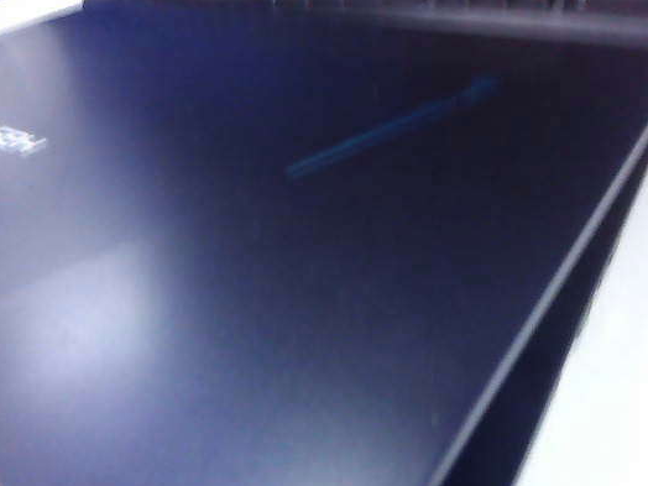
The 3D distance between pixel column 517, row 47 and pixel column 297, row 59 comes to 10.8 centimetres.
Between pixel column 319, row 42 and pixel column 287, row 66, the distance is 2.4 centimetres.
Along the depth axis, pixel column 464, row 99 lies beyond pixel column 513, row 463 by 9.6 centimetres.
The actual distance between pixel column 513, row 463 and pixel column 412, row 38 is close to 21.0 centimetres.
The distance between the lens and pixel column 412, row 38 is 28.2 centimetres.
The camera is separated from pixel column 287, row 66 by 29.3 centimetres.
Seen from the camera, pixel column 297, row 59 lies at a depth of 29.5 centimetres.
